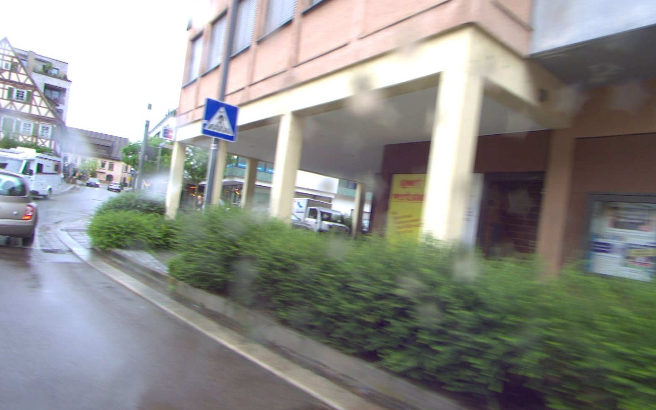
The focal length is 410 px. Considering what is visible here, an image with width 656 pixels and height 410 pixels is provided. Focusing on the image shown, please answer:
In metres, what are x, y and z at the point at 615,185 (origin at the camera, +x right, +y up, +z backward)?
(3.99, 0.26, -5.45)

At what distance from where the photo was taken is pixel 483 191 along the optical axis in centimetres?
728

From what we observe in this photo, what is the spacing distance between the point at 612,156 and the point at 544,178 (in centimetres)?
99

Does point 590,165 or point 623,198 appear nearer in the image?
point 623,198

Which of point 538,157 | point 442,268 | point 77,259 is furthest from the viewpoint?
point 77,259

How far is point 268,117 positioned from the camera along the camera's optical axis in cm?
869

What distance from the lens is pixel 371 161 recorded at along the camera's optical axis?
1213 cm

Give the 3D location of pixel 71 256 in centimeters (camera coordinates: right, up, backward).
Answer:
(-529, -104, -876)

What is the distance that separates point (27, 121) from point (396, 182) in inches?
1838

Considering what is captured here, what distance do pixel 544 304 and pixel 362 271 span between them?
5.20 ft

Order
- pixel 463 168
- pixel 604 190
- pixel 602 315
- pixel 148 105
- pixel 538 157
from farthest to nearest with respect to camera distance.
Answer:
pixel 148 105 → pixel 538 157 → pixel 604 190 → pixel 463 168 → pixel 602 315

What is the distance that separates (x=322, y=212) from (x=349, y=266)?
46.7 feet

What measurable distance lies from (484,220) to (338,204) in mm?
27125

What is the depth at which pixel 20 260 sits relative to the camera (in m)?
7.93

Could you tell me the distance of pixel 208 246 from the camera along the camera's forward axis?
18.4 ft

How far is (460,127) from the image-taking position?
451 centimetres

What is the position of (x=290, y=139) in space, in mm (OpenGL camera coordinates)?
(-694, 1197, -7854)

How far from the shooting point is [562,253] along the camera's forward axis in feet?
19.4

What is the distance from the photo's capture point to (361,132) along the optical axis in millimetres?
8614

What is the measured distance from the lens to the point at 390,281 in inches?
142

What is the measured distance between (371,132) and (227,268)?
4.36m

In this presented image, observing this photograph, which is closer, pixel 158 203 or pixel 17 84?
pixel 158 203
